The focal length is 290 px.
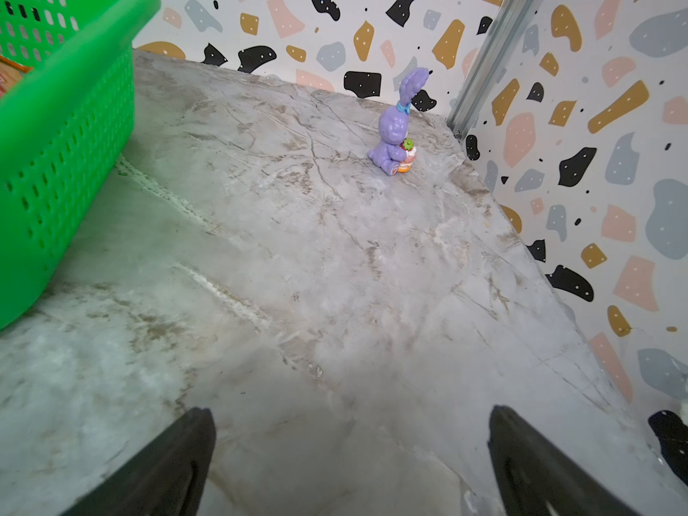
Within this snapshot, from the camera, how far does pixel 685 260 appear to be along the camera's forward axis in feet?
0.735

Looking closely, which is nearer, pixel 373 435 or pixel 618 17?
pixel 373 435

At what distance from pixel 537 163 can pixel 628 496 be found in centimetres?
31.1

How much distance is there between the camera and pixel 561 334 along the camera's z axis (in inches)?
8.83

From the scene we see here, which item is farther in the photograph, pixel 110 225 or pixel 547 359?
pixel 547 359

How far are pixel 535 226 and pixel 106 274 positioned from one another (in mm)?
415

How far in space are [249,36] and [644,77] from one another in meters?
0.422

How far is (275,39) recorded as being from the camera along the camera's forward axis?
373 millimetres

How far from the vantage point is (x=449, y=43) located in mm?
399

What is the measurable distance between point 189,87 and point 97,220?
18.9 cm

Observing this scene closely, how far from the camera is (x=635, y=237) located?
25.5 centimetres

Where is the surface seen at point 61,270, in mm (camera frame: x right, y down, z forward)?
(-153, 6, 161)

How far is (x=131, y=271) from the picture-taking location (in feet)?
0.558

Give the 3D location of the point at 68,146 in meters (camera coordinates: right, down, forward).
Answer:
(-0.128, -0.048, 0.138)

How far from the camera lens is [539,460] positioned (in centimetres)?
7.0

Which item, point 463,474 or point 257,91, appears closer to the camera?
point 463,474

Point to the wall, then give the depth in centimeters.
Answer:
(641, 187), 25.2 centimeters

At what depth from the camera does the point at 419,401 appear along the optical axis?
0.166 metres
